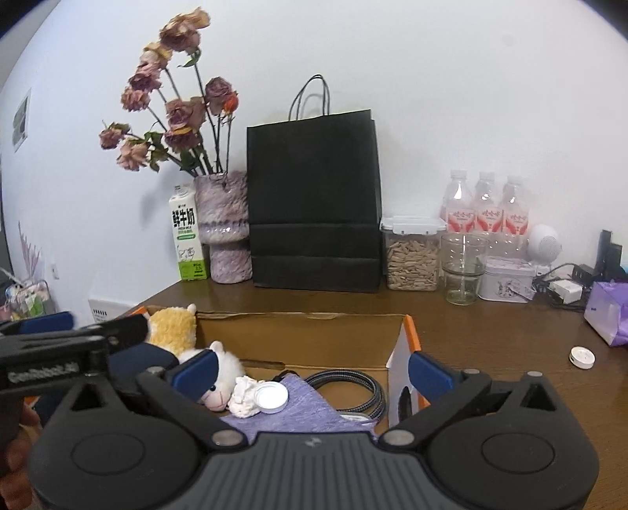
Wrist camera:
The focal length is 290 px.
Query: camera to the spot at pixel x=269, y=231 distance pls
(Unit: meters) Just the number.
Result: 0.560
Query: Is the spot at pixel x=126, y=163 more distant from the camera than 0.2 metres?
Result: Yes
Query: what is distance of the spot at pixel x=460, y=168 to the camera
(Unit: meters) Just the number.
Result: 0.509
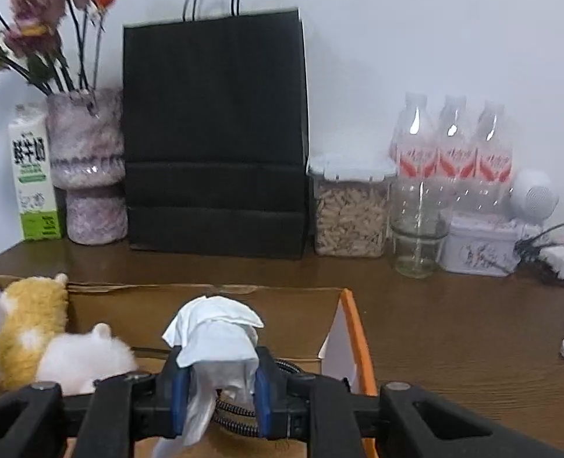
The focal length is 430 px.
Query: camera to the spot at pixel x=333, y=4 distance pls
(Unit: meters) Just the number.
Result: 0.585
Query: Is the spot at pixel x=166, y=150 more distant from the camera than 0.23 metres?
Result: Yes
Query: what is distance of the spot at pixel x=387, y=209 to the camera
(Unit: meters) Just the number.
Result: 0.566
